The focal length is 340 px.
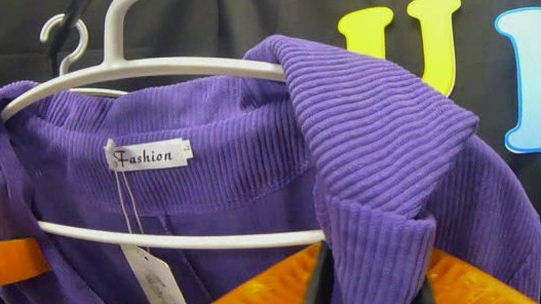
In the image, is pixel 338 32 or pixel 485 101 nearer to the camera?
pixel 485 101

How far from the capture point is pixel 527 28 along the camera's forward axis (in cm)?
42.2

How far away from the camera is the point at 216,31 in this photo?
101.8cm

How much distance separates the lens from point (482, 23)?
494 mm

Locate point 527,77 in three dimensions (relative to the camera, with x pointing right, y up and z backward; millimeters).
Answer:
(462, 140, -440)

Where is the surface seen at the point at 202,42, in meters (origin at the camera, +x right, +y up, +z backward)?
(-0.237, 0.386, -0.995)

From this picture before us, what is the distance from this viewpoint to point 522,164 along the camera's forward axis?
470 mm

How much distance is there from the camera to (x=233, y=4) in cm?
99.3

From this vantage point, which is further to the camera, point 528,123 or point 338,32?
point 338,32

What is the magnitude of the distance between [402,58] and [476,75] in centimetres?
17.8

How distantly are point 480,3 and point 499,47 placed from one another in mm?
120

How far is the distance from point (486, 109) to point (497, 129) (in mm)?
52

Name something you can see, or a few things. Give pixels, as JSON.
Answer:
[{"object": "purple jacket", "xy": [366, 149]}]

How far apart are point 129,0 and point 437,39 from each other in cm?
63.4

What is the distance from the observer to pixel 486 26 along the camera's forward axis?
489 millimetres

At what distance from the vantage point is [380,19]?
66.7 cm

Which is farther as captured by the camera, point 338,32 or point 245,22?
point 245,22

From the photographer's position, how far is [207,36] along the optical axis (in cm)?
100.3
